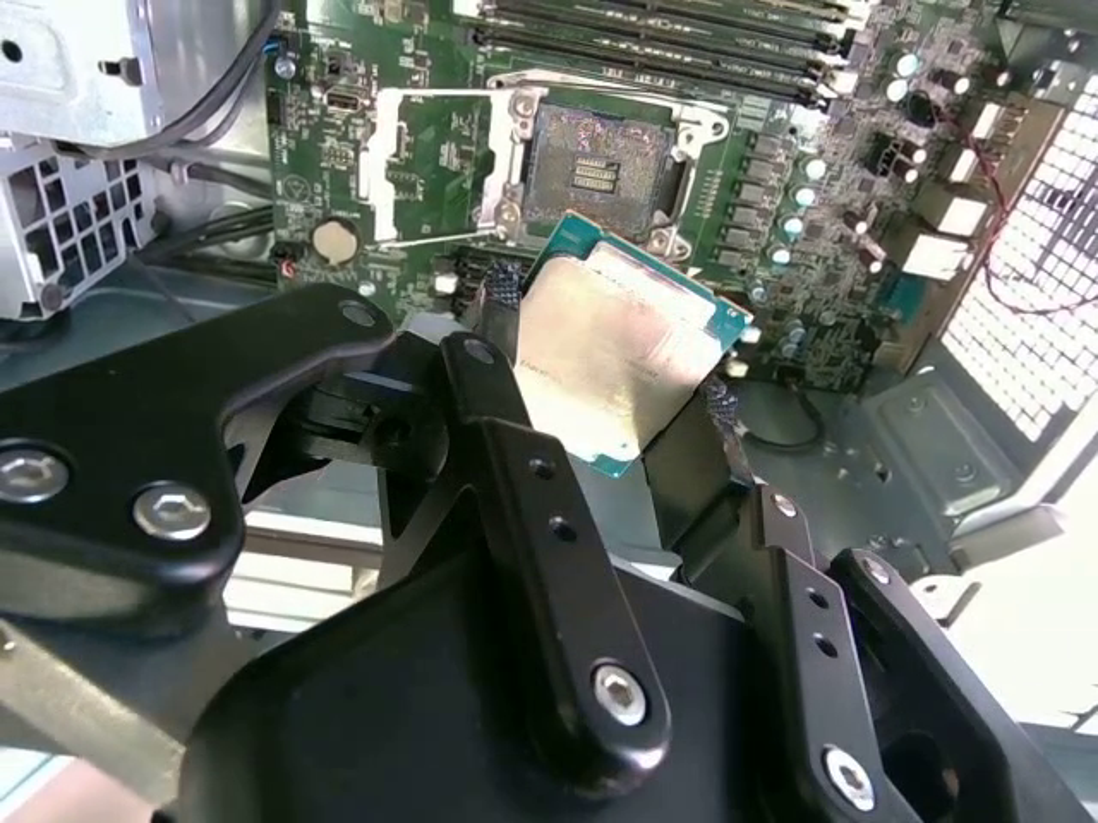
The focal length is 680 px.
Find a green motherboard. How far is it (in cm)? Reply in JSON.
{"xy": [714, 129], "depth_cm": 28.6}
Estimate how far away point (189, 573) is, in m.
0.06
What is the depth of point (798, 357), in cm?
34.9
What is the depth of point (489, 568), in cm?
7.6
